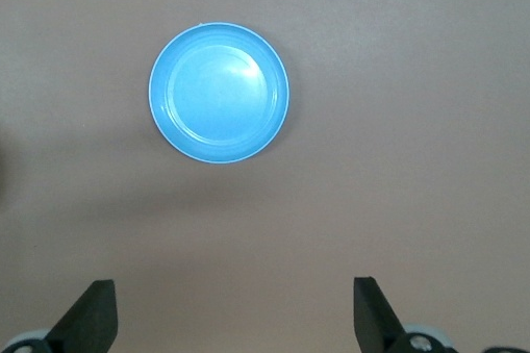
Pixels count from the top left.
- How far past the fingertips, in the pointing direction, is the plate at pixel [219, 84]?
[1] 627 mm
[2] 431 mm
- [2] 431 mm
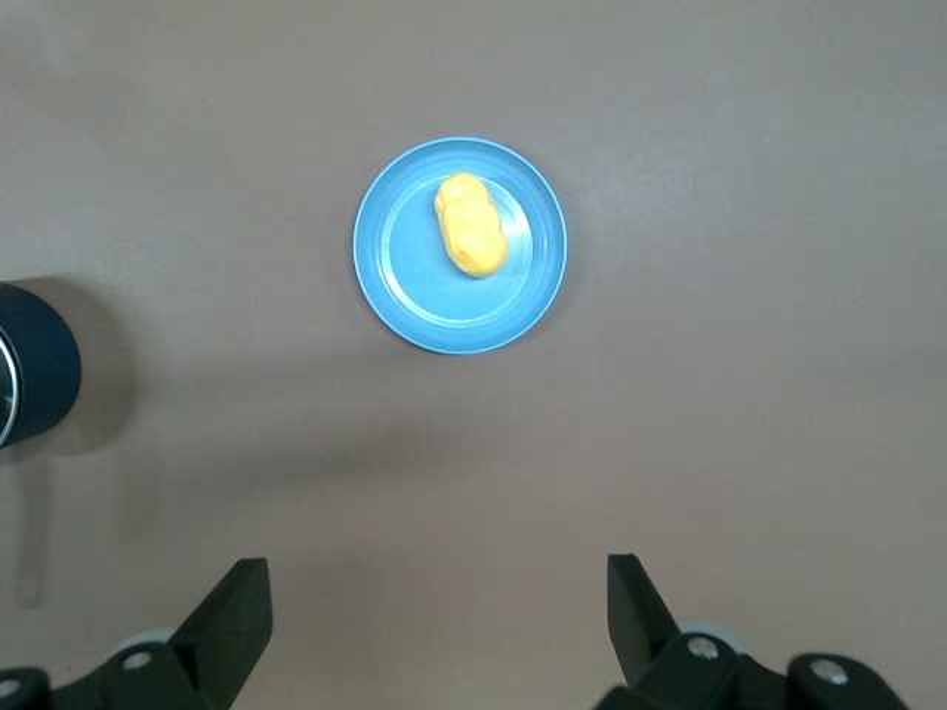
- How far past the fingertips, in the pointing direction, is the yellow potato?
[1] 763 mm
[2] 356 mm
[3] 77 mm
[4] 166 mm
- [2] 356 mm
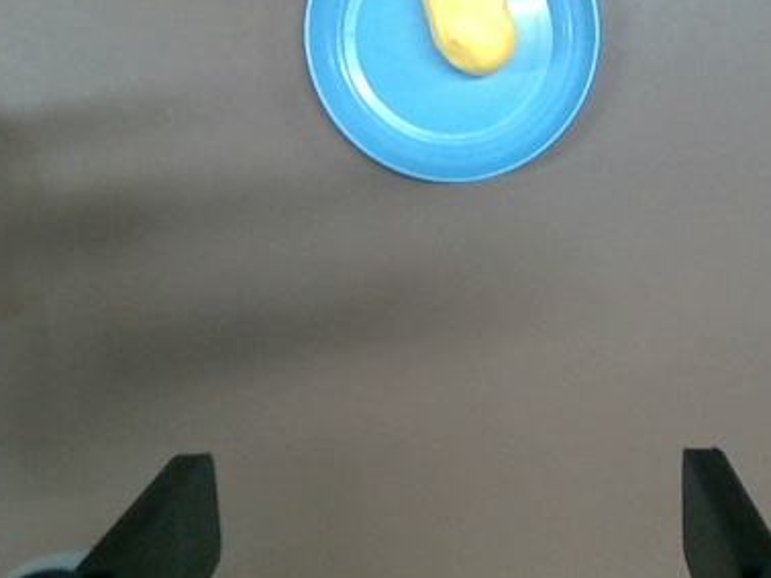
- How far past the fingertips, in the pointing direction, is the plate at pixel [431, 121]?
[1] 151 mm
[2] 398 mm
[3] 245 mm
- [2] 398 mm
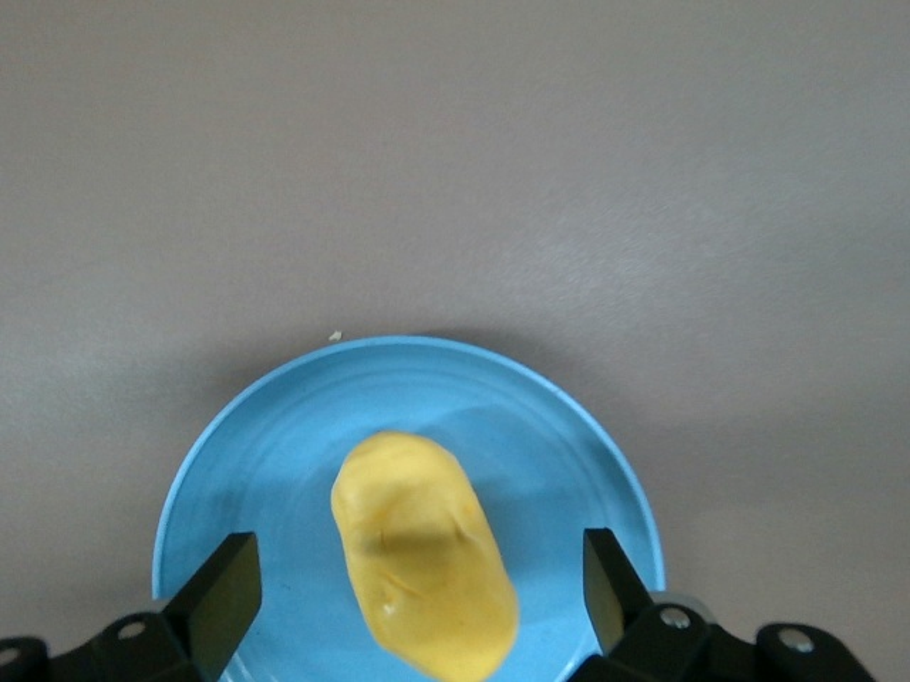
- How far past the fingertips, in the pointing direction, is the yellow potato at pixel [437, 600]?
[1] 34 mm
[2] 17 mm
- [2] 17 mm
